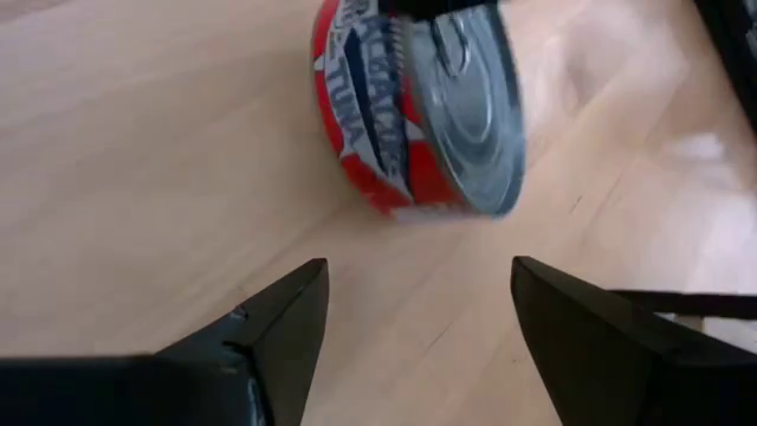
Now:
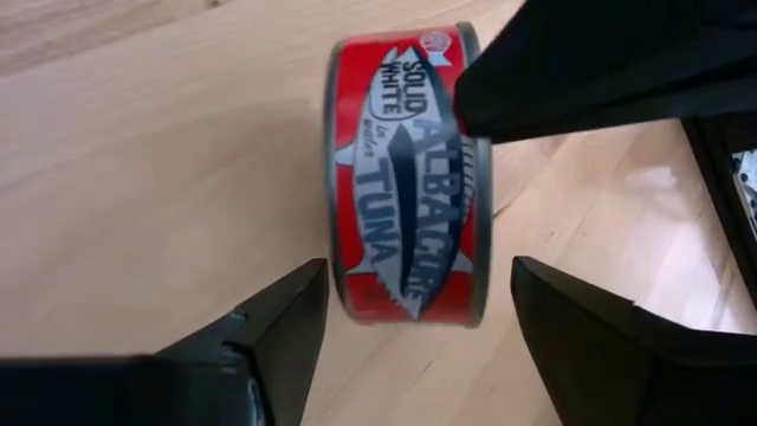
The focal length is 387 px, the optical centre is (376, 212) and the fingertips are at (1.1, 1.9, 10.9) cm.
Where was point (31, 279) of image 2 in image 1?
[29, 225]
